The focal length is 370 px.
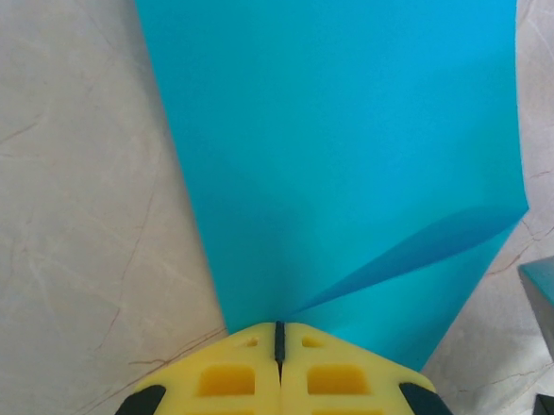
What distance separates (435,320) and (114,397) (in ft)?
0.31

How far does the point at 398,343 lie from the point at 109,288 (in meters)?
0.09

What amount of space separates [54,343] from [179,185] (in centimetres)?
3.8

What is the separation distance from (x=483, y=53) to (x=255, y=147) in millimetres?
70

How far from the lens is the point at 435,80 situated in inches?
3.68

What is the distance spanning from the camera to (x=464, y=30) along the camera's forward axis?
3.64 inches

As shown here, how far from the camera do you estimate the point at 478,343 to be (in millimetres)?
141

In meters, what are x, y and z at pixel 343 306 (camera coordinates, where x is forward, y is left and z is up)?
(0.101, -0.018, -0.027)

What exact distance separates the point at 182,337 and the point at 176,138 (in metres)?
0.04

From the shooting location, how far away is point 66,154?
0.202 feet

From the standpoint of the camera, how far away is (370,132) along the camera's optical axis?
8.9cm

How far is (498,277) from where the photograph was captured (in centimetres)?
13.4

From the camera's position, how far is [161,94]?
6.5cm

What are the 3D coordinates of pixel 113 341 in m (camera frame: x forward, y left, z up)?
(0.075, 0.033, -0.027)

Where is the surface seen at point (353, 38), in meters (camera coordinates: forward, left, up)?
(0.079, -0.016, 0.037)

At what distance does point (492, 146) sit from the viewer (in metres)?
0.11

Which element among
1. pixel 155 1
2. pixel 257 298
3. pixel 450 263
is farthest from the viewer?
pixel 450 263

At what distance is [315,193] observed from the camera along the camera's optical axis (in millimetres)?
86

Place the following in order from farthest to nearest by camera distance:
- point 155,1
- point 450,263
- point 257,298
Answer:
point 450,263 → point 257,298 → point 155,1

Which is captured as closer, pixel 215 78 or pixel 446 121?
pixel 215 78

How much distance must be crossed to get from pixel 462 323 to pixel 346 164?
8.5 centimetres

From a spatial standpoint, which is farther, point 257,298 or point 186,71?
point 257,298

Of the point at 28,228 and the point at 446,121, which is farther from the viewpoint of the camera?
the point at 446,121
